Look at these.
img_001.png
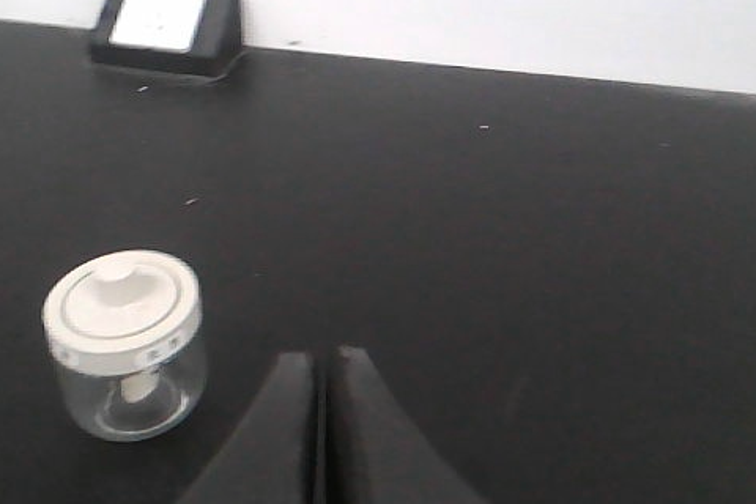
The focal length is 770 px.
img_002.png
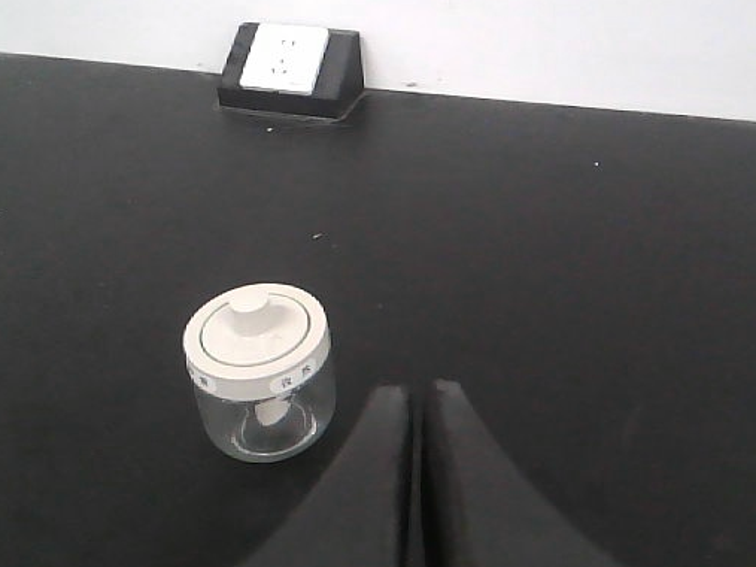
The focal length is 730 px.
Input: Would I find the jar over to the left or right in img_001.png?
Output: Left
